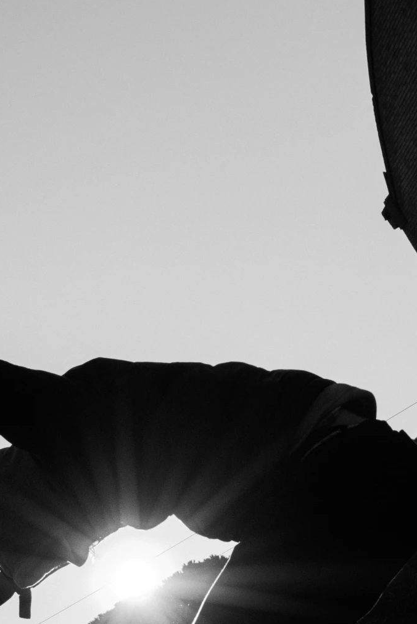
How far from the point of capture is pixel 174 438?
7.99 feet

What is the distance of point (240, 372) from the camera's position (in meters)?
2.56

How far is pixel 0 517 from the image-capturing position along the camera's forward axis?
255 centimetres

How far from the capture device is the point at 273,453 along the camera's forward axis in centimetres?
242

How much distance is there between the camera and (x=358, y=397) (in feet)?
8.18

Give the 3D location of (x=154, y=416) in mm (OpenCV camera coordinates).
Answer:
(-143, 277, 2466)

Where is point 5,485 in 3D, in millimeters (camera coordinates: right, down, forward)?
(-562, 481, 2559)

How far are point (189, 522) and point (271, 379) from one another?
456 millimetres

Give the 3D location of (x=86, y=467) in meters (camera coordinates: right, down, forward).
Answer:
(-0.33, 0.41, 2.45)

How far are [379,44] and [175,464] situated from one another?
71.2 ft

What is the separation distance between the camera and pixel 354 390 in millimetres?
2502

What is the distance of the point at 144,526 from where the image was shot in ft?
8.11

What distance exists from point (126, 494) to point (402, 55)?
69.9 ft

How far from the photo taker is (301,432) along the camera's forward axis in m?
2.41

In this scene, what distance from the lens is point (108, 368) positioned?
8.48 ft
